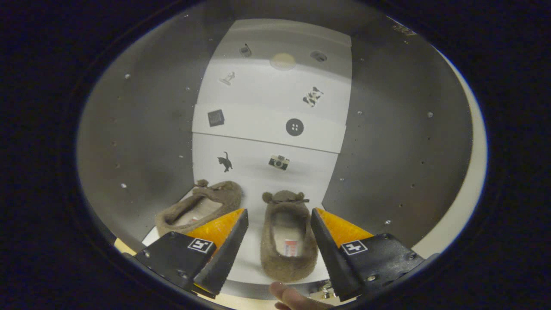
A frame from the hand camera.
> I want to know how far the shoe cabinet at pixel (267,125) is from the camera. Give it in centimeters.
Approximately 29.0 centimeters.
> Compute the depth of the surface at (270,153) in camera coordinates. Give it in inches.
Roughly 12.1 inches.
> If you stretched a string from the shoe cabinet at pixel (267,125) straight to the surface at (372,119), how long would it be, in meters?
Close to 0.209 meters.
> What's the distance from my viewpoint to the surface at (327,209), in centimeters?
Looks like 30.5 centimeters.
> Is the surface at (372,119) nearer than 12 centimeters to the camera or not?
no
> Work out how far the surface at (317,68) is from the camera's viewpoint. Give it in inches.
It's roughly 10.1 inches from the lens.
